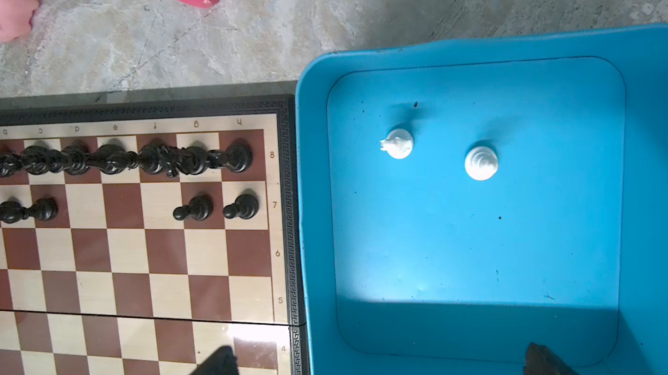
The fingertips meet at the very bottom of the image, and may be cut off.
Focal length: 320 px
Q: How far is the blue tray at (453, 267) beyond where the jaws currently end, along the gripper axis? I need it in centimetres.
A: About 10.4 centimetres along the axis.
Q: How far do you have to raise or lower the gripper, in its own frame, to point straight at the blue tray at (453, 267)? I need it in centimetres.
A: The gripper should go 5.6 centimetres down.
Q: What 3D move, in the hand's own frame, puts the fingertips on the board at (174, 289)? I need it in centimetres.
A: Move the gripper 14.5 centimetres left, 7.8 centimetres down and 11.1 centimetres forward.
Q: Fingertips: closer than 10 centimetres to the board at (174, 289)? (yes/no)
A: No
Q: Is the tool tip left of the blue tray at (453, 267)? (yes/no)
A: Yes
